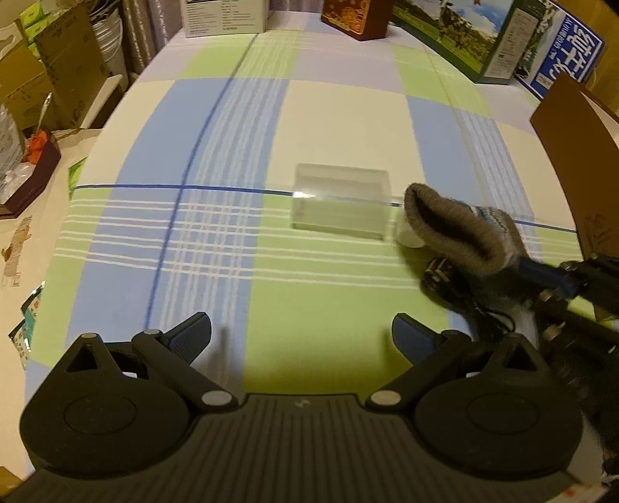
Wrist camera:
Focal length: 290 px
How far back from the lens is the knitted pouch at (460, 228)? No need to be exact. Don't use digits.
sixteen centimetres
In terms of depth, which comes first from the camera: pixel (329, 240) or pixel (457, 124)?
pixel (329, 240)
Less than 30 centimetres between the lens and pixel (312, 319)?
yes
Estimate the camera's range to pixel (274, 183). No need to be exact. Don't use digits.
twenty-three centimetres
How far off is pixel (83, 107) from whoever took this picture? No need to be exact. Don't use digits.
seventy-one centimetres
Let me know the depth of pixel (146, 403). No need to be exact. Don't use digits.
five centimetres
